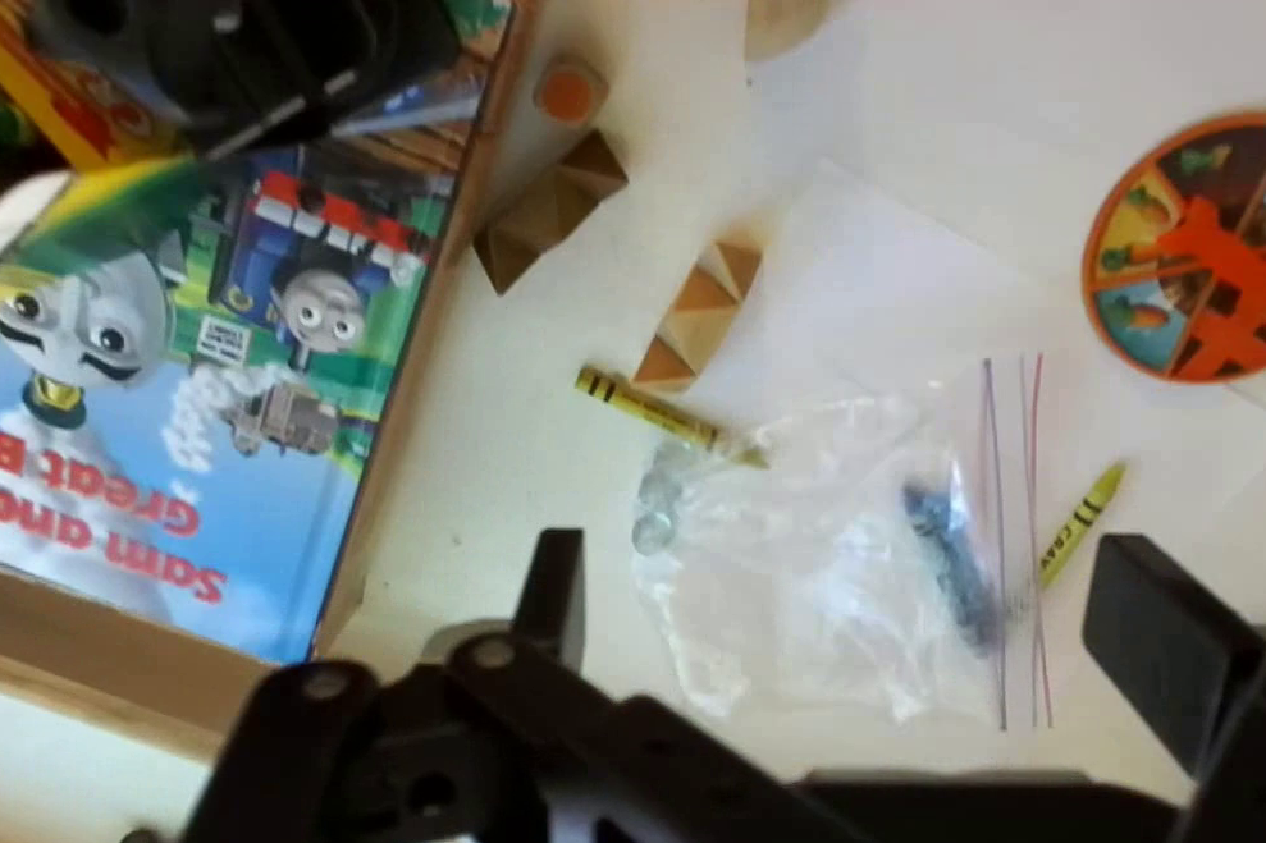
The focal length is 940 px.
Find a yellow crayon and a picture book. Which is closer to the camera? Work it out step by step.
Yellow crayon: at (1101, 494), depth ≈ 37.8 cm
Picture book: at (122, 443), depth ≈ 32.7 cm
Compare the depths: 32.7 < 37.8
Closer: picture book
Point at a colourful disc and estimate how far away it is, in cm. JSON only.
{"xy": [1226, 244], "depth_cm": 33.3}
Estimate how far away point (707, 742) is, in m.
0.092
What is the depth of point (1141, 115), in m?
0.318
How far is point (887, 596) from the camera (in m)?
0.405
